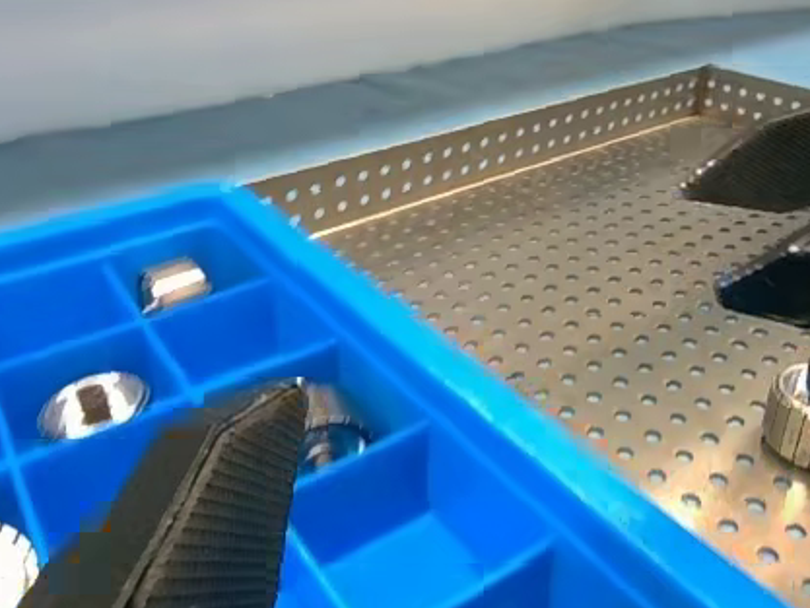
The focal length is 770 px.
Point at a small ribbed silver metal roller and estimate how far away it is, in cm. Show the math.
Position in the image: (791, 430)
Edges: (777, 376), (805, 469)
Size in pixels = √((805 - 777)² + (469 - 376)²) = 97 px
Physical size ≈ 3.5 cm
Distance = focal length × physical size / size in pixels = 770 × 3.5 / 97 = 27.8 cm
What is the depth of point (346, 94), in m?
0.666
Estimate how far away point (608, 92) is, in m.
0.581
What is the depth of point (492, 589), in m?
0.180
